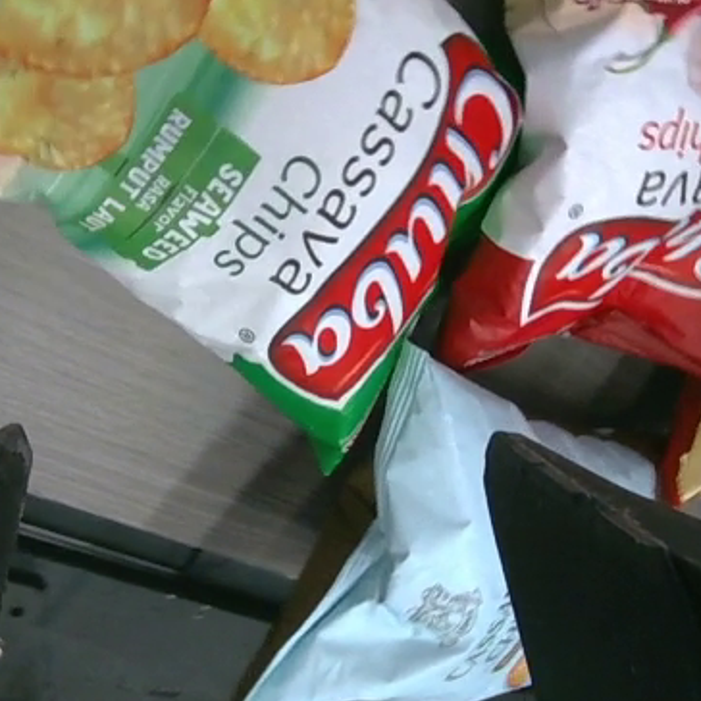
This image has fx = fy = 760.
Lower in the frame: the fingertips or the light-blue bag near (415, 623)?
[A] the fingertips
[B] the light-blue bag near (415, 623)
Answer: [B]
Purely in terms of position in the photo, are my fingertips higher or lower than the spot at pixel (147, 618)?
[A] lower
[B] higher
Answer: [B]
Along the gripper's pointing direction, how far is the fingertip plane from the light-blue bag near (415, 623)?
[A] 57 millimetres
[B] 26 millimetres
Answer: [B]
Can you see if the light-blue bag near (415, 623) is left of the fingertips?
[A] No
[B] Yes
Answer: [A]
